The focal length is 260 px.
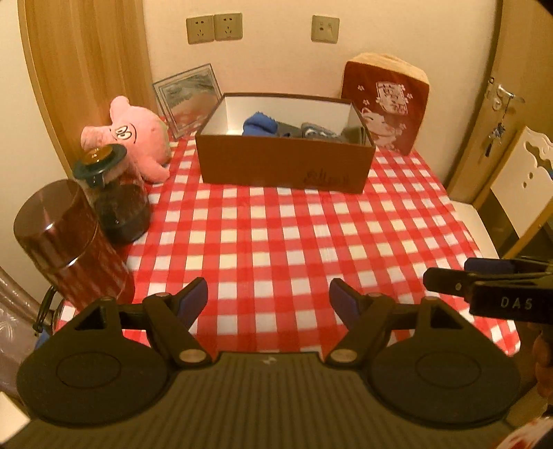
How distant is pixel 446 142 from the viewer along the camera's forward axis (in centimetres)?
91.2

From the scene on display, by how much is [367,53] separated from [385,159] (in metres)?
0.337

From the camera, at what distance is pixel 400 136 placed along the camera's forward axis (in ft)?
1.975

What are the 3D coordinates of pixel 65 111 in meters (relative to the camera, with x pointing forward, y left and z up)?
(0.324, 0.364, 0.194)

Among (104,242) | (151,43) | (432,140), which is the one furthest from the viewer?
(432,140)

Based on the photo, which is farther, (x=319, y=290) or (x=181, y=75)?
(x=181, y=75)

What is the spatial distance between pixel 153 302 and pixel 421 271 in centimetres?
42.7

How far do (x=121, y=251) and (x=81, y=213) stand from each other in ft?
0.633

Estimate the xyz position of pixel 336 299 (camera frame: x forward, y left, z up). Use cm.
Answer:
(13.1, -3.6, -4.3)

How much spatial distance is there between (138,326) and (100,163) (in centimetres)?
34.3

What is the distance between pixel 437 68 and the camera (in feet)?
2.225

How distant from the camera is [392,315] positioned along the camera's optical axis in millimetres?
85

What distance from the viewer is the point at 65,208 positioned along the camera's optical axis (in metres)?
0.216

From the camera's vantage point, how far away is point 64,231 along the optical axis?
0.215m

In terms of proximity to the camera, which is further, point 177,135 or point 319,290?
point 177,135

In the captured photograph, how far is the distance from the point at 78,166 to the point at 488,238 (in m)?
1.405

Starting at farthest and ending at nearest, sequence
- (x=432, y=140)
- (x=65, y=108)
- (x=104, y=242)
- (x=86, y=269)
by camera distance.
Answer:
(x=432, y=140) → (x=65, y=108) → (x=104, y=242) → (x=86, y=269)

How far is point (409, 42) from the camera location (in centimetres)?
62.4

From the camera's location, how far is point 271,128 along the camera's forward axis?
57.4 centimetres

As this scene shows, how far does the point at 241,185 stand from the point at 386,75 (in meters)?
0.450

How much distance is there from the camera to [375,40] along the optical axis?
2.087 ft

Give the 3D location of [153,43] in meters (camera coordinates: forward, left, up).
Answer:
(0.616, 0.364, 0.558)

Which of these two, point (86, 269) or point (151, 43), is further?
point (151, 43)
